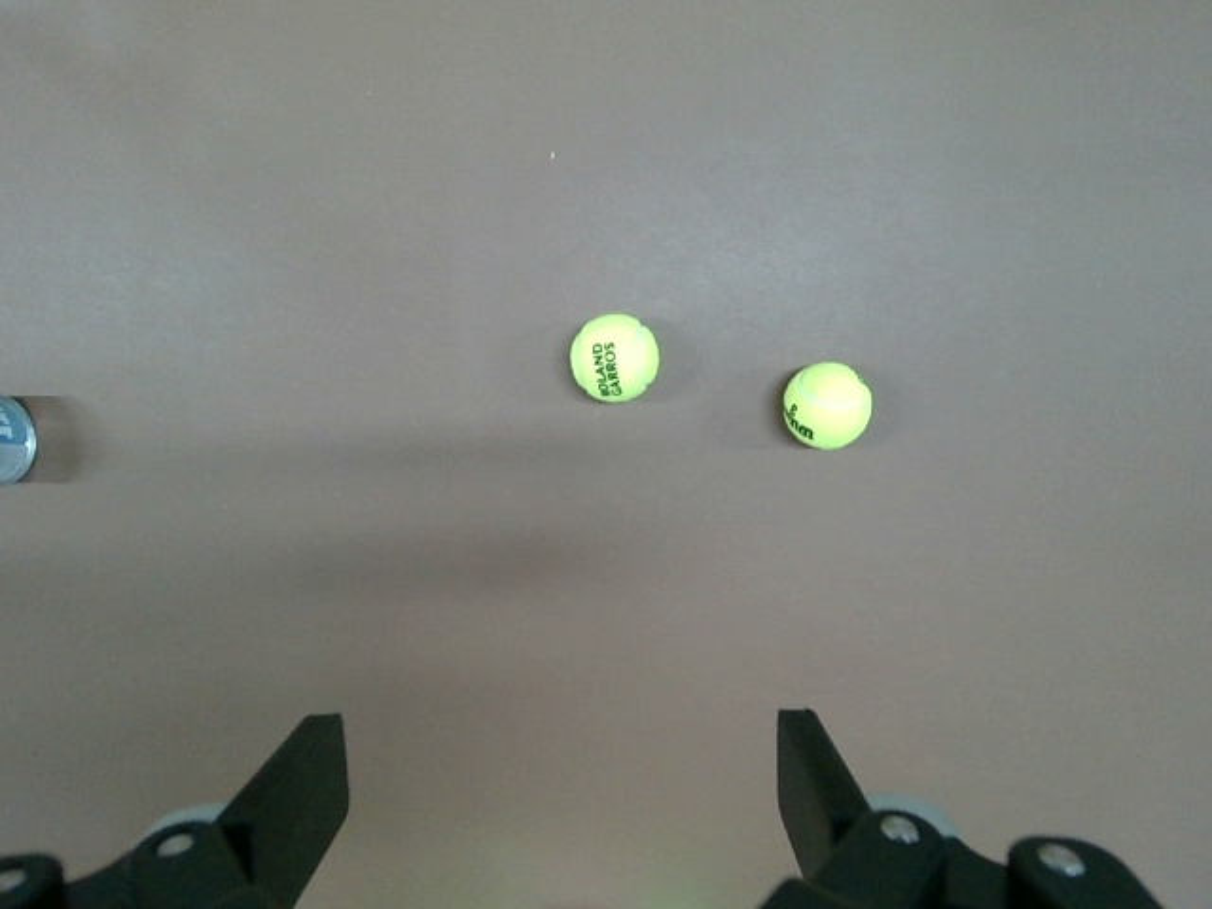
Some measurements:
With the ball at [616, 358] as the goal, is the required motion of the can at [19, 440] to the left or to the right in the image?
Answer: right
From what you can see, is the ball at [616, 358] too wide to fit between fingers opened to 30 mm? Yes or no?
Answer: yes
